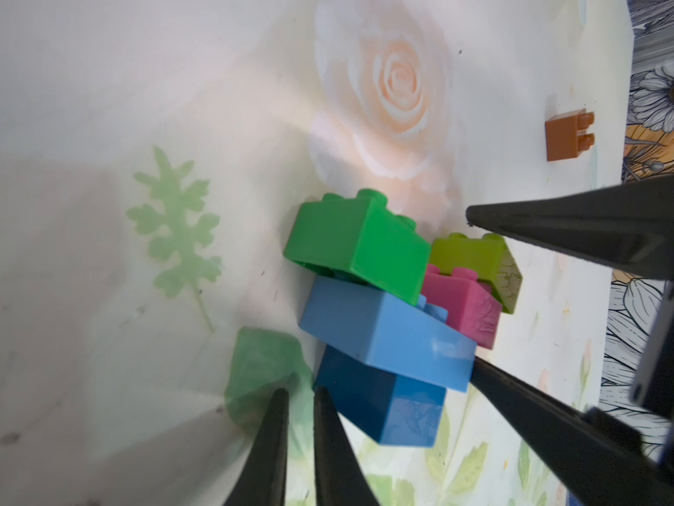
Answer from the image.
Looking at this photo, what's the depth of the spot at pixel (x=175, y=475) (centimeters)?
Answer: 7.7 centimeters
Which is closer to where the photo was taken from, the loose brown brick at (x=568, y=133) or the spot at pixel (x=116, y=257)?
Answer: The spot at pixel (x=116, y=257)
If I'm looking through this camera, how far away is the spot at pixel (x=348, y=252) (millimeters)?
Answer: 82 millimeters
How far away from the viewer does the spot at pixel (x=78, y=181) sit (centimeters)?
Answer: 5.7 centimeters
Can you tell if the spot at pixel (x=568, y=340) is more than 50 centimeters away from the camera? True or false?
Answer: False
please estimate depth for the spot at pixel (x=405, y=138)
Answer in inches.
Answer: 5.4 inches
